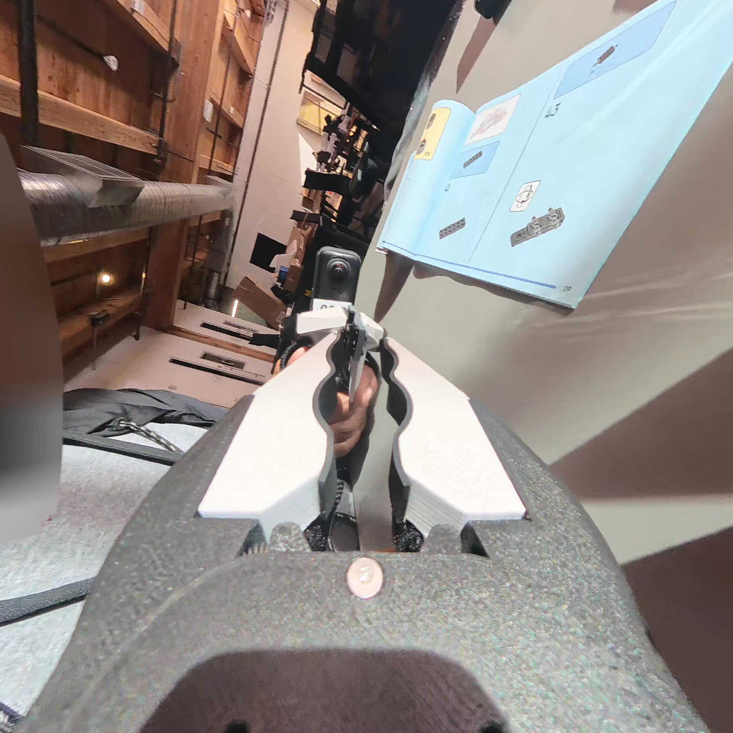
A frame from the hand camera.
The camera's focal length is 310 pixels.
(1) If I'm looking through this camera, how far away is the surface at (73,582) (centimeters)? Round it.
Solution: 16 cm
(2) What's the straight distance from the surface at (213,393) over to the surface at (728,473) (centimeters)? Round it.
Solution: 544 cm
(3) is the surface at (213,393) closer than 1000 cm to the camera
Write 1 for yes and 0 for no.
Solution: 1
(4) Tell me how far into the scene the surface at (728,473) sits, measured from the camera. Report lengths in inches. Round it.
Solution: 3 in
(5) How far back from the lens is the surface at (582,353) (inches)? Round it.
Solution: 5 in
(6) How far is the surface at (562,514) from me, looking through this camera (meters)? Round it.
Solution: 0.06 m
